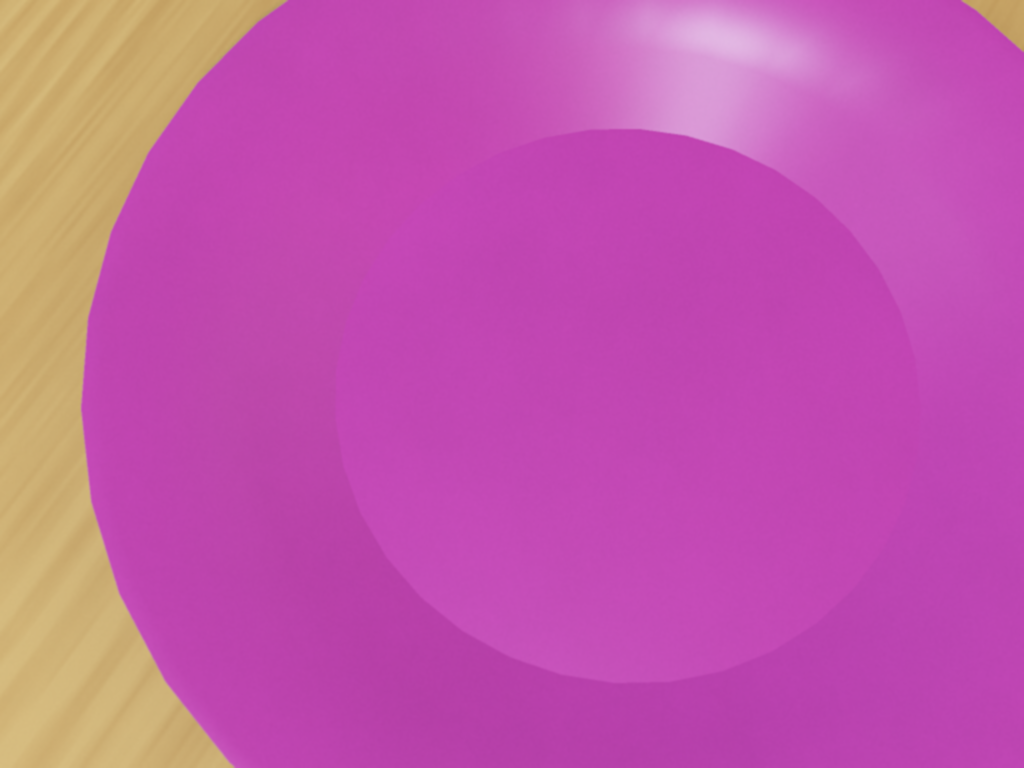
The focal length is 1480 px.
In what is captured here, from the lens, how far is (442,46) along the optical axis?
27.0 cm

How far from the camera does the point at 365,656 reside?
0.237 metres

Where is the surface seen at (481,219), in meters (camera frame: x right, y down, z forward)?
(-0.006, -0.030, 0.269)

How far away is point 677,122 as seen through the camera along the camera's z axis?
0.275 m

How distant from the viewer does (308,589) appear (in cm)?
24.0

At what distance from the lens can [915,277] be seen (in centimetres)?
26.3

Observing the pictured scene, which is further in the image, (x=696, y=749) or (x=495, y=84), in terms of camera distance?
(x=495, y=84)

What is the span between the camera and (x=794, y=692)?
0.238m

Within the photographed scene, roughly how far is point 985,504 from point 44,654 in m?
0.159

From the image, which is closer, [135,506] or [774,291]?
[135,506]

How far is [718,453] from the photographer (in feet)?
0.835

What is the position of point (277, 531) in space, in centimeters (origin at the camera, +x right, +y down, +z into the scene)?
(-3.8, 2.4, 24.3)

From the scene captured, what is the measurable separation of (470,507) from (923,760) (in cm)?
8.3

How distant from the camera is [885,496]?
0.252m

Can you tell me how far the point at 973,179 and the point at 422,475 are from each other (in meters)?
0.110

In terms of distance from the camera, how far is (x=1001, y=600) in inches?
9.35

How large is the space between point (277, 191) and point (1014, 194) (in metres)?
0.129

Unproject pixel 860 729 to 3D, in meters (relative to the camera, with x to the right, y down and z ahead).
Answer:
(0.054, 0.054, 0.231)

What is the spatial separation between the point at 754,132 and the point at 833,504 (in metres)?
0.071

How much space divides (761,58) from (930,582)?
0.326ft

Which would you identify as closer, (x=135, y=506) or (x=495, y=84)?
(x=135, y=506)
